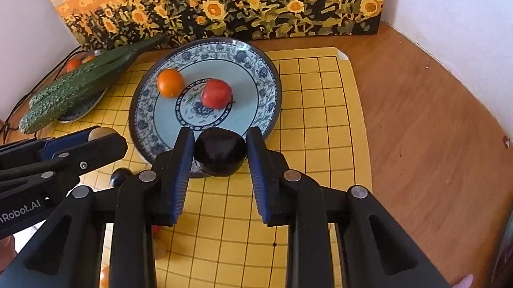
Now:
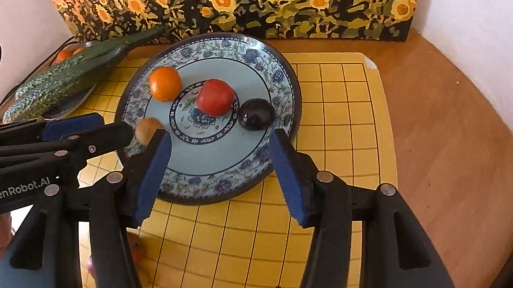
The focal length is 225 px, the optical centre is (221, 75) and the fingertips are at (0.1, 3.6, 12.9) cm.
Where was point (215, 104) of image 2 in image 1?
[213, 97]
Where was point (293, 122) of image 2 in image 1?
[275, 108]
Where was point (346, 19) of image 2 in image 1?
[320, 19]
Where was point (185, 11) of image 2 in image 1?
[183, 20]
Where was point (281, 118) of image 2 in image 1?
[266, 106]
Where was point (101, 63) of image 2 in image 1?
[113, 69]
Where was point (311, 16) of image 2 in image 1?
[289, 19]
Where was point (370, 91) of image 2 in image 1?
[342, 79]
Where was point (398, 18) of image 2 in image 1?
[367, 14]
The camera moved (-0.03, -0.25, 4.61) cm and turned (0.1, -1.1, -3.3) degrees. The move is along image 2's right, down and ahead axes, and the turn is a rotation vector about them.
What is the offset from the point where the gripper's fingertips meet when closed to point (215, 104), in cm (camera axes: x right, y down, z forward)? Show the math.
In image 1: (213, 97)
Lens distortion: small
Without the rotation = (213, 97) rotated by (-0.1, 1.1, 3.3) degrees = (216, 97)
Parallax in y = 97 - 104 = -7 px, too small to triangulate
Depth by eye ~ 17.9 cm
Right of the camera = (x - centre x) * depth / focal length = (215 - 221) * 17.9 / 225 = -0.5 cm
Down from the camera = (y - centre y) * depth / focal length = (104 - 75) * 17.9 / 225 = 2.3 cm
Offset = (right, down, depth) - fingertips = (-0.5, 2.3, 17.9) - (0.1, 3.6, 12.9) = (-0.6, -1.3, 5.0) cm
Is that point where the fingertips would close? no
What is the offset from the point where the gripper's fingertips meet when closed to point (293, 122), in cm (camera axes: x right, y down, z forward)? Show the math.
In image 1: (275, 108)
Lens distortion: too large to triangulate
Depth by eye ~ 16.2 cm
Right of the camera ~ 5.4 cm
Down from the camera ~ 3.6 cm
Offset = (right, down, depth) - fingertips = (5.4, 3.6, 16.2) - (0.1, 3.6, 12.9) = (5.3, 0.0, 3.3) cm
Is that point where the fingertips would close? no
